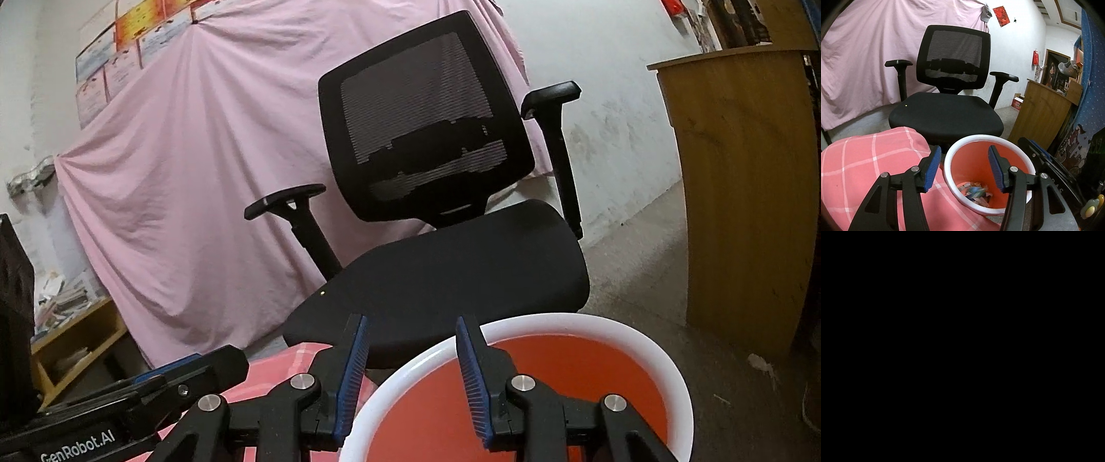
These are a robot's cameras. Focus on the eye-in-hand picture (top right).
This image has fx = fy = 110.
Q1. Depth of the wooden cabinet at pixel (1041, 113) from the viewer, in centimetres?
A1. 67.2 centimetres.

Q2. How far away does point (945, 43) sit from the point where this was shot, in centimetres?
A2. 56.7 centimetres.

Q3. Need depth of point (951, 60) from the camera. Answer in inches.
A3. 24.3 inches.

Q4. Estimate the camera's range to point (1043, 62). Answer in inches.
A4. 98.9 inches.

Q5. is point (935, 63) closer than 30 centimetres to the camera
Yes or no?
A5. No.

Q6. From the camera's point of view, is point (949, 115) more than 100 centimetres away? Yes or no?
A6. No.

